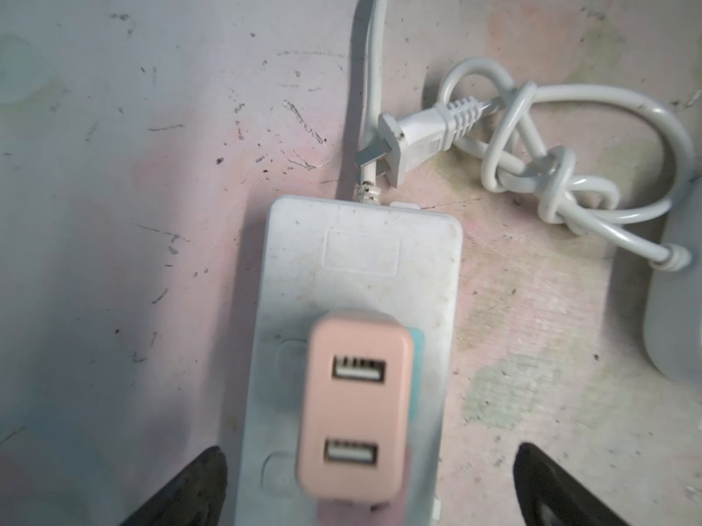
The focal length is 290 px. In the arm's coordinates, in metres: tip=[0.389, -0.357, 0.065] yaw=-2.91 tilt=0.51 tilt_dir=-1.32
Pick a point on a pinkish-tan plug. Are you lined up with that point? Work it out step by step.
Pinkish-tan plug: at (353, 410)
Where the gripper would land: (369, 448)
Offset right in the image ≈ -0.003 m
Offset up in the image ≈ 0.021 m
Image right, in the arm's axes = (cos(yaw), sin(yaw)) = (cos(-2.91), sin(-2.91)) = (-0.973, -0.230)
Image up, in the arm's axes = (-sin(yaw), cos(yaw)) = (0.230, -0.973)
Move = offset right · image right + offset up · image up = -0.003 · (-0.973, -0.230) + 0.021 · (0.230, -0.973) = (0.008, -0.020) m
Goal = tip + move = (0.389, -0.357) + (0.008, -0.020) = (0.397, -0.377) m
Distance to move = √(0.008² + (-0.020)²) = 0.022 m
Lined up (within 0.02 m)? 0.022 ≥ 0.02, so no
